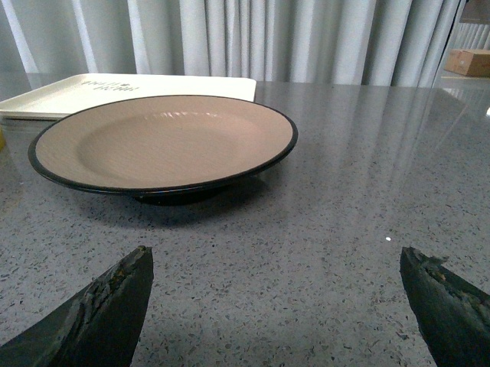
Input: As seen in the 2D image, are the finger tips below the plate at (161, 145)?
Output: yes
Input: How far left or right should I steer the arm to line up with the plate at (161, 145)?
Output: left 9.6 centimetres
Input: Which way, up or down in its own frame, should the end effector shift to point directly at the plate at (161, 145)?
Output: down
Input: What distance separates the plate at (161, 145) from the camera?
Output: 31.6 centimetres
